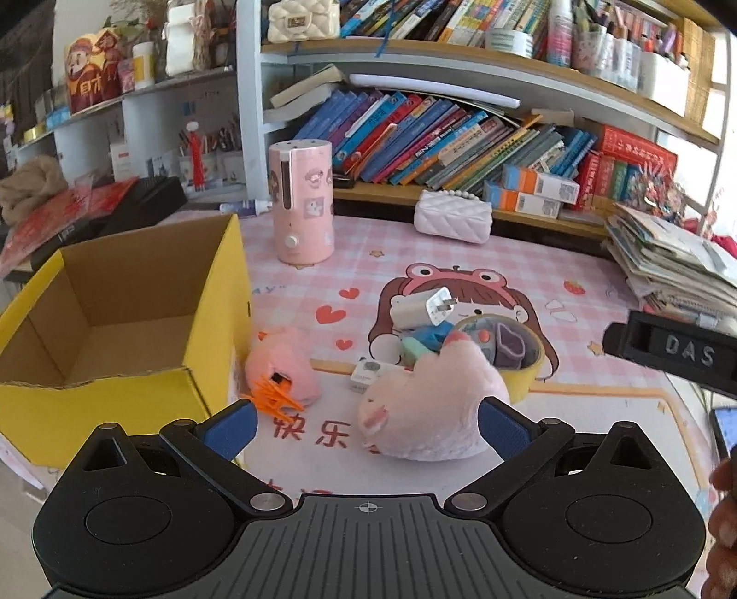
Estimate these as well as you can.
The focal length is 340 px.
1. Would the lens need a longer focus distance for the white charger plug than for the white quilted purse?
no
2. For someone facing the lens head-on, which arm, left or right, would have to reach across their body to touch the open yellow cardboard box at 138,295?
left
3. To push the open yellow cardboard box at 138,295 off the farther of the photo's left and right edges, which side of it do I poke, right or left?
left
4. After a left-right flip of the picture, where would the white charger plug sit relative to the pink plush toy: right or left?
left
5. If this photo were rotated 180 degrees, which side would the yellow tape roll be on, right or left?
left
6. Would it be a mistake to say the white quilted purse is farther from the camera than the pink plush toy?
no
